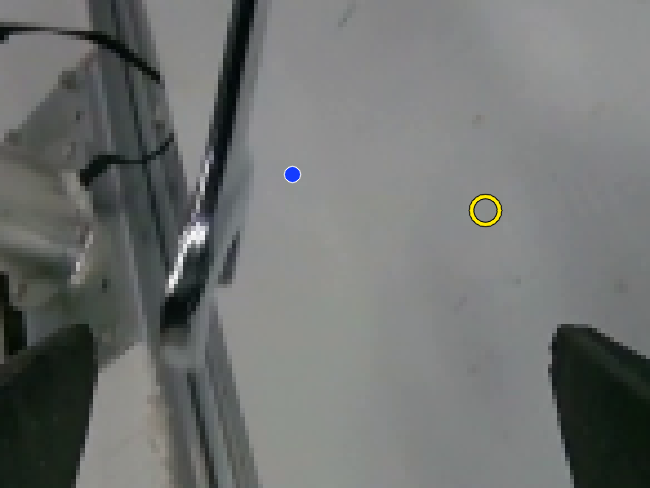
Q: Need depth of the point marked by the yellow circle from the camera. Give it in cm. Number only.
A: 29.3
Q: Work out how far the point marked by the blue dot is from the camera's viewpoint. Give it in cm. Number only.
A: 36.4
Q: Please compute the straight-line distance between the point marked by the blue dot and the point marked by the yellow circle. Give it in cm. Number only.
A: 10.2
